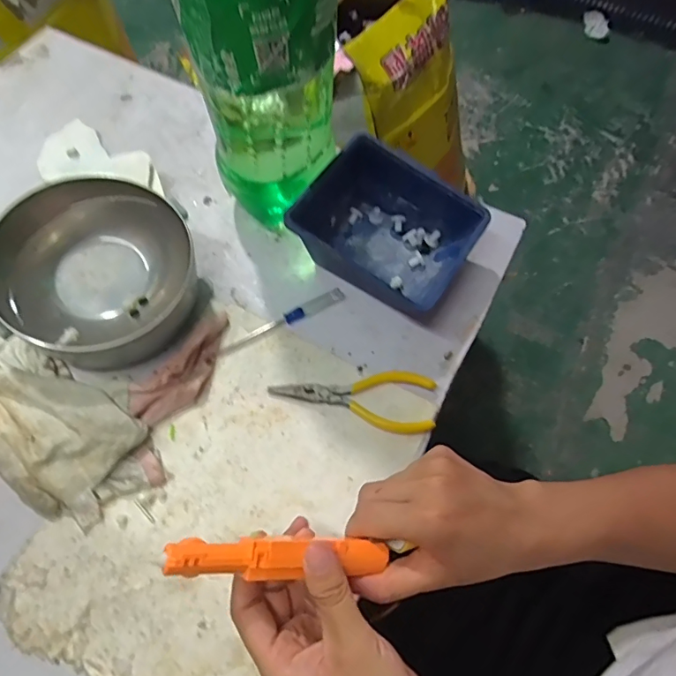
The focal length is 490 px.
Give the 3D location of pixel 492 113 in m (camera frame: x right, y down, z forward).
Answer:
(0.440, -0.638, 1.397)

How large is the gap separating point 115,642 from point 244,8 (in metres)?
0.388

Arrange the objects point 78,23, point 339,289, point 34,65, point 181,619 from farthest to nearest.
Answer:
point 78,23
point 34,65
point 339,289
point 181,619

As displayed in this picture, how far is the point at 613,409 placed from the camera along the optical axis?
1060 millimetres

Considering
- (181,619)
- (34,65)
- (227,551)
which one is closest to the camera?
(227,551)

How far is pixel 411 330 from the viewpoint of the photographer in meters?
0.419

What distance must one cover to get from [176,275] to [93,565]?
0.707 feet

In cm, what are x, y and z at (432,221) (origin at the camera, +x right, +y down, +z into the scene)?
(8.6, -10.6, 44.8)

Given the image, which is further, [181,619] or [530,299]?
[530,299]

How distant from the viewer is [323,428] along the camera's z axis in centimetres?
38.0

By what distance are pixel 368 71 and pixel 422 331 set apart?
11.23 inches

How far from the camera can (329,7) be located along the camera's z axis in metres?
0.302

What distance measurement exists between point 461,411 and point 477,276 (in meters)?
0.667

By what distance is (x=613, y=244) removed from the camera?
123.8 centimetres

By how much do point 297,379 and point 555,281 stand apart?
100.5 centimetres

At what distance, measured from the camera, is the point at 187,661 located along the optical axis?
30.9 centimetres

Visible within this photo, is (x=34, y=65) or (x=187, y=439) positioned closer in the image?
(x=187, y=439)

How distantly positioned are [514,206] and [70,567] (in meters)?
1.256

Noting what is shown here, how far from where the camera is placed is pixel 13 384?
14.05 inches

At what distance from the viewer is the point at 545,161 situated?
1.344 m

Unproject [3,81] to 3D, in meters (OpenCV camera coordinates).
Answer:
(-0.359, -0.275, 0.528)

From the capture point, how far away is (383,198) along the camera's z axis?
46.1 centimetres

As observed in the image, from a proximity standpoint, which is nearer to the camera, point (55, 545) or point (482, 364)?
point (55, 545)
